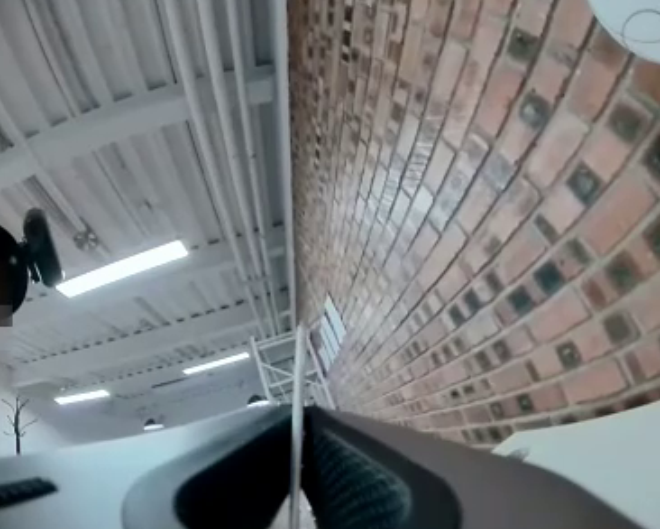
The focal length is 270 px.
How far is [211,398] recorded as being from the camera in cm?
472.1

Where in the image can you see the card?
[294, 502]

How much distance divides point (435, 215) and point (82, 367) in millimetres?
5561

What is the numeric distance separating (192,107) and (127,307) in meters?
3.16

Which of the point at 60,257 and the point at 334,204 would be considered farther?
the point at 60,257

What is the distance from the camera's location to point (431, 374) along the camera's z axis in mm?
820

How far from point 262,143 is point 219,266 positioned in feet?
4.75

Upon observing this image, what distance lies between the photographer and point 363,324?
1306 mm

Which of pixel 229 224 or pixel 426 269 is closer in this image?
pixel 426 269

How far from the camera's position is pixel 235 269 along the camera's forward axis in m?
3.51

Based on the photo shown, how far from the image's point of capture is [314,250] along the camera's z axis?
181.0cm

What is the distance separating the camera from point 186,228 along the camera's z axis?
8.548 ft

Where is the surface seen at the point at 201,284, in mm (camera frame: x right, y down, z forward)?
(-1758, 275, 3465)

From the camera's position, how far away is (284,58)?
1201 millimetres

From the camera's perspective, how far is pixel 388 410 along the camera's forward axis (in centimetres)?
125.9

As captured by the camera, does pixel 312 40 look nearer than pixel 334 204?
Yes

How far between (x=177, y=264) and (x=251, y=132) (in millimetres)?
1918

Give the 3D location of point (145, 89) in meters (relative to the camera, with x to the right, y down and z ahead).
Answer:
(-1.239, -1.220, 1.428)
